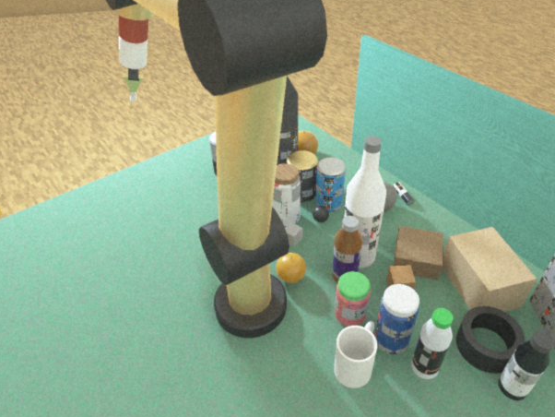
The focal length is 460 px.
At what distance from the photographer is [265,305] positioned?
2.809ft

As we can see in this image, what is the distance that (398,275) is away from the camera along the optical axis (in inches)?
35.24

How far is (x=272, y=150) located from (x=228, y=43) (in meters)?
0.183

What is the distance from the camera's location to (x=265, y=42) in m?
0.425

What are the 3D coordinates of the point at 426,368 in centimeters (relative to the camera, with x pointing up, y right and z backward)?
(-27.0, 25.1, -76.2)

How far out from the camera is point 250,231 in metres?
0.685

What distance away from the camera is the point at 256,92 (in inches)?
18.99

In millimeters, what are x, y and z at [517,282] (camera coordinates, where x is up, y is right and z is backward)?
(-136, 441, -814)

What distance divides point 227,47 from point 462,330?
651 mm

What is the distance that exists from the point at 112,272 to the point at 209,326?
257 millimetres

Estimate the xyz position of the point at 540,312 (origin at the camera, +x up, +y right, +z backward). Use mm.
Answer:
(-199, 504, -850)

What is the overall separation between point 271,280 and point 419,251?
0.314 metres

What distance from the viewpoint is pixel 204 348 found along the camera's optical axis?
845 millimetres

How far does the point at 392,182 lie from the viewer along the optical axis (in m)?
1.176

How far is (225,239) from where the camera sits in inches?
28.23

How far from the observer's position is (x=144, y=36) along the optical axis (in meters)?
0.945

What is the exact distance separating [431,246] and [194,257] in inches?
20.03
